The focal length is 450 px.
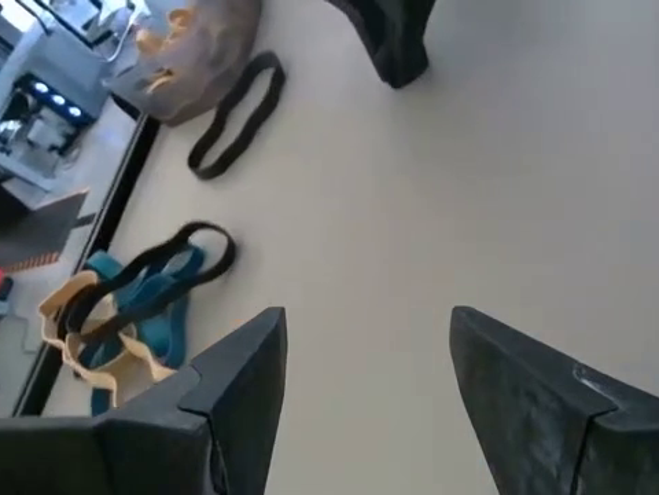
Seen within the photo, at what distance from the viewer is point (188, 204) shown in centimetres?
42.7

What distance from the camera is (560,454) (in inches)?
2.51

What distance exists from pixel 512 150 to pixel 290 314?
172mm

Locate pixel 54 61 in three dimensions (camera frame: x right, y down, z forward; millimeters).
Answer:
(-1806, -1220, 2889)

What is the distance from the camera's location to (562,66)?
0.898 feet

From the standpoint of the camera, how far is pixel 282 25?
494 mm

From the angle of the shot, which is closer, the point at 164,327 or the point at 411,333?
the point at 411,333

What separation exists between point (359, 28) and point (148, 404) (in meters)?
0.329

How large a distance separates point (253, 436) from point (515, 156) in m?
0.239

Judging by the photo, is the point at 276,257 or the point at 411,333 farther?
the point at 276,257

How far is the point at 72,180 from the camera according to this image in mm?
2842

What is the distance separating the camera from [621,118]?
238mm

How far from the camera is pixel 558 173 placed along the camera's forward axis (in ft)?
0.796

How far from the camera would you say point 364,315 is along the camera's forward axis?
0.266 m

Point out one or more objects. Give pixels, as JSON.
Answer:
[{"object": "lone black rubber band", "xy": [238, 114]}]

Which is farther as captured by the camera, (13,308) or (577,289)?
(13,308)

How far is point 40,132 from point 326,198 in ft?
11.416

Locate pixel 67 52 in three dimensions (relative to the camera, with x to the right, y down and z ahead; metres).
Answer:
(-1.763, -1.309, 2.970)
